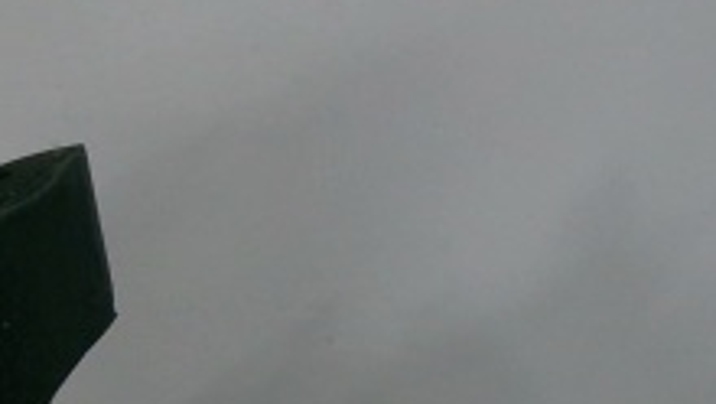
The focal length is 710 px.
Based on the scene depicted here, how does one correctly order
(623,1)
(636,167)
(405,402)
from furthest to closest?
1. (623,1)
2. (636,167)
3. (405,402)

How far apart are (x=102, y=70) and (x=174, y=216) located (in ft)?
0.15

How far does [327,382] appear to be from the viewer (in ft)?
0.42

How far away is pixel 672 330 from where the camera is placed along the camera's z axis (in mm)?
131

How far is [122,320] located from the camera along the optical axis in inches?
5.31

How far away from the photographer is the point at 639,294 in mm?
135

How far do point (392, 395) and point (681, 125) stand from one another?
9.0 centimetres

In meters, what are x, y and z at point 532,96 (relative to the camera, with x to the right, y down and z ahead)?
(0.040, -0.024, 0.160)

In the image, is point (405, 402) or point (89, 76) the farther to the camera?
point (89, 76)

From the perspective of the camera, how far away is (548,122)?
0.514ft

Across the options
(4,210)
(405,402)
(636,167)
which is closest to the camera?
(4,210)

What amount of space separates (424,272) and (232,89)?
0.203 ft

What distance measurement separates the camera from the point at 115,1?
0.584 ft

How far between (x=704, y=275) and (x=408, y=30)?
0.285ft

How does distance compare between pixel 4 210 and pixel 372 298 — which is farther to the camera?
pixel 372 298

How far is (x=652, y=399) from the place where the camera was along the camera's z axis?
0.411 feet

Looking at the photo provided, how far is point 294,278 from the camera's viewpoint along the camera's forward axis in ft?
0.46

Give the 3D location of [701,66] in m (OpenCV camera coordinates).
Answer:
(0.083, -0.033, 0.164)

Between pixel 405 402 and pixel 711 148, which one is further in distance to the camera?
pixel 711 148

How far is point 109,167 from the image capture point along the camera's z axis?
0.500ft

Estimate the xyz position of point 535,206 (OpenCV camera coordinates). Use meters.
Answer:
(0.037, 0.001, 0.146)

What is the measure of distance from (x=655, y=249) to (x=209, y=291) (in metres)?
0.09
